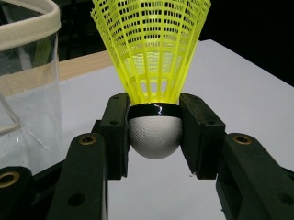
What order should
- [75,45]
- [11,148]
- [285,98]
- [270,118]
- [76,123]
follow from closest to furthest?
1. [11,148]
2. [76,123]
3. [270,118]
4. [285,98]
5. [75,45]

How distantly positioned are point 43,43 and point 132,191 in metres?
0.193

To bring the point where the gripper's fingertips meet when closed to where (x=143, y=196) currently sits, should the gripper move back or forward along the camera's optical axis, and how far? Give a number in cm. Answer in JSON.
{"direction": "forward", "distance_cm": 12.4}

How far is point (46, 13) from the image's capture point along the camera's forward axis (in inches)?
5.01

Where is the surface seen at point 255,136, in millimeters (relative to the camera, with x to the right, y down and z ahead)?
(174, 42, 322)

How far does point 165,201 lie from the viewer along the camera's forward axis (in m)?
0.236

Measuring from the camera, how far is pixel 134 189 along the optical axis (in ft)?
0.796

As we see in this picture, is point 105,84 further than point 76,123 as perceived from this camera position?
Yes

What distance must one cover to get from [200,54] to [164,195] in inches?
14.11

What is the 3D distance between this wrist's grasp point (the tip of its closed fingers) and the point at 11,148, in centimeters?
24.4

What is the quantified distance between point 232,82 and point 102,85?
0.266 meters

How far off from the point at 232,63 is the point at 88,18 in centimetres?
87.3

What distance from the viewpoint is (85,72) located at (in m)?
0.417

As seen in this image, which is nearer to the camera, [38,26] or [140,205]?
[38,26]

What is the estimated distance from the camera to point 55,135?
0.912ft

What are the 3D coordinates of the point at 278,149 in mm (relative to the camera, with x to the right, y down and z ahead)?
(199, 61, 307)

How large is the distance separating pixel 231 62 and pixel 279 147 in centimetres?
24.0

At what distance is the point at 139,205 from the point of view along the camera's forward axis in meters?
0.230

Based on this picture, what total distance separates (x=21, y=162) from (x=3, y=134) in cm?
6.0

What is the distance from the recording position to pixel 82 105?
1.085 feet

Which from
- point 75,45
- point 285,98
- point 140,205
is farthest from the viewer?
point 75,45

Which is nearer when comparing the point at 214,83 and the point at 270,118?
the point at 270,118

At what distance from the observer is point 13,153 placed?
0.258 meters

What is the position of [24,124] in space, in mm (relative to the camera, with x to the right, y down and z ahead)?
(-183, 21, 290)

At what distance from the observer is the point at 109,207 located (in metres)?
0.224

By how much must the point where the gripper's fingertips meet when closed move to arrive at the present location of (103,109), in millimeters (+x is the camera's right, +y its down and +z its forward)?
(-79, -8, 215)

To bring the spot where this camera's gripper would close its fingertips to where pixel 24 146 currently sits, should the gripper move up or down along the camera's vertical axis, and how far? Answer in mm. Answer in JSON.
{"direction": "down", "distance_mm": 42}
